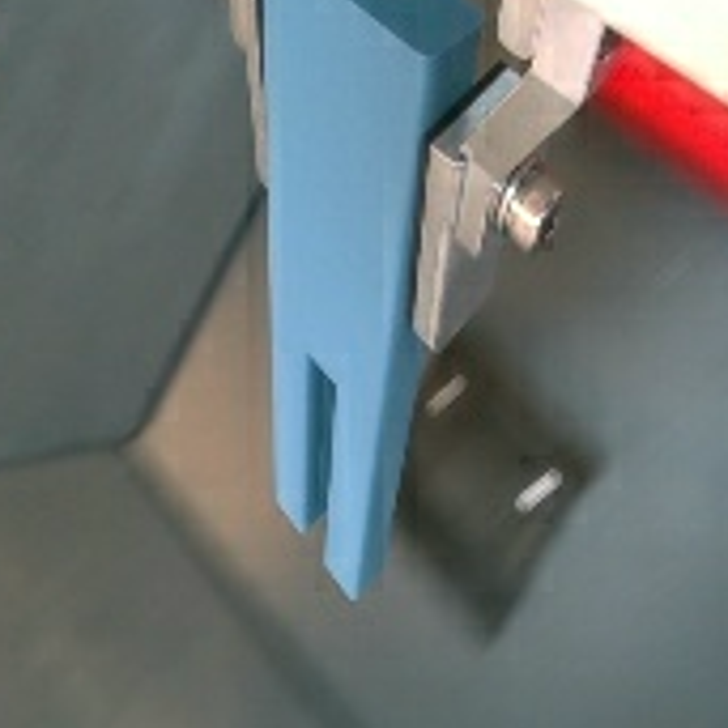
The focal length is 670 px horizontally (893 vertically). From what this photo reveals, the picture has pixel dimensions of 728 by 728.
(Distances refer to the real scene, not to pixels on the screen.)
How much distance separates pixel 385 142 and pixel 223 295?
0.427 metres

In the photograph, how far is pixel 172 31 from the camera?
458mm

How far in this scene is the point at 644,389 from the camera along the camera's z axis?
1.385 ft

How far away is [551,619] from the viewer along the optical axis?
1.442 feet

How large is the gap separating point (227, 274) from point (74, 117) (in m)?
0.141

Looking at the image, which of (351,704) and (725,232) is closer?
(725,232)

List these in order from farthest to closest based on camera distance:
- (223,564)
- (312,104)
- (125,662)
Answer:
(223,564) > (125,662) > (312,104)

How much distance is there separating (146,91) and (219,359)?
161mm

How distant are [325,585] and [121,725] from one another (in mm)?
160

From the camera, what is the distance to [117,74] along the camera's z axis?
0.457 meters

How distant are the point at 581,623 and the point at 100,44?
17.10 inches

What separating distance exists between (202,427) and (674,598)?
0.349 metres

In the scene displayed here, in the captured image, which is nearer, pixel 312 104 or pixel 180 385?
pixel 312 104

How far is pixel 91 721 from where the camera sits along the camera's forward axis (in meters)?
0.454

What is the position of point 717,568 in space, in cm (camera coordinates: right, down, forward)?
(21.2, 9.2, 40.7)

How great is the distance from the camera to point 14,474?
528 mm

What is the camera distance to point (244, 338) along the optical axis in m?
0.520

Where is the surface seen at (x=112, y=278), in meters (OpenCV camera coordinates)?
(-0.193, -0.049, 0.502)

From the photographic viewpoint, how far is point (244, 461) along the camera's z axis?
51.8 centimetres

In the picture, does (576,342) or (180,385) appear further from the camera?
(180,385)

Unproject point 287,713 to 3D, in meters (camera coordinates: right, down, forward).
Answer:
(-0.055, 0.189, 0.478)

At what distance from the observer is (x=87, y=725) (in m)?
0.453

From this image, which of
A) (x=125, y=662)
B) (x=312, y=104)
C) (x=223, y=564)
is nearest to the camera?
(x=312, y=104)
